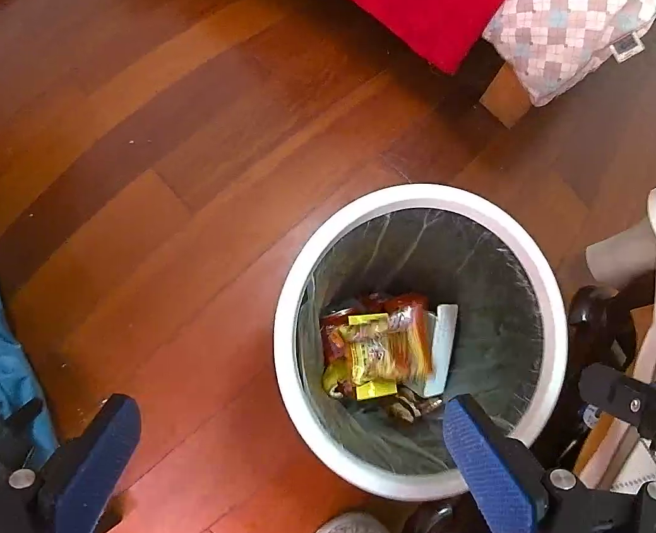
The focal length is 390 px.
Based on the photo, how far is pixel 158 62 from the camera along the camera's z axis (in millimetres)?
643

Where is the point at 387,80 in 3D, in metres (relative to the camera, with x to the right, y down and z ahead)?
(0.123, -0.362, 0.689)

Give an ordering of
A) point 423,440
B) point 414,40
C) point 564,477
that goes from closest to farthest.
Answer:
point 564,477 < point 423,440 < point 414,40

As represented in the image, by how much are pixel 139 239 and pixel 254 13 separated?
552 millimetres

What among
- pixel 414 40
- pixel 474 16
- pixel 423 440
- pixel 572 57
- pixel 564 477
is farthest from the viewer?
pixel 414 40

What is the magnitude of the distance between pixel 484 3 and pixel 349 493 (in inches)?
30.03

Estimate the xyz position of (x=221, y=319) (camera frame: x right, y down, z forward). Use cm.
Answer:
(-15.1, 7.6, 53.4)

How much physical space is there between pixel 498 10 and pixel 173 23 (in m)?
0.645

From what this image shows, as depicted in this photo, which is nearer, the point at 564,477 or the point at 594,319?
the point at 564,477

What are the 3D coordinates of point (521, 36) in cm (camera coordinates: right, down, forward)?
(29.7, -34.3, 45.3)

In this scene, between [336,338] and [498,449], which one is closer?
[498,449]

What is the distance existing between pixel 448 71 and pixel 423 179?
21.3 cm

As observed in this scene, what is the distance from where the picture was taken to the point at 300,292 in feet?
0.911

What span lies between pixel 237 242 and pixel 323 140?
22.9 cm

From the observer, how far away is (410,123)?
66.7 cm

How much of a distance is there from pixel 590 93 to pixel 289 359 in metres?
1.070

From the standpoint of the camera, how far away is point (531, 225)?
0.648 metres

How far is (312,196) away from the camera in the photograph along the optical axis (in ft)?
1.979

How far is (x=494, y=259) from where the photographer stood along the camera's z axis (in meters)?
0.345

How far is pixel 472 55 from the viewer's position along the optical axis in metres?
0.750

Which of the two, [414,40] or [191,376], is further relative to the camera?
[414,40]

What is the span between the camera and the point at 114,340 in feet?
1.651

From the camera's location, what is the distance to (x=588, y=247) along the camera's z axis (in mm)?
608
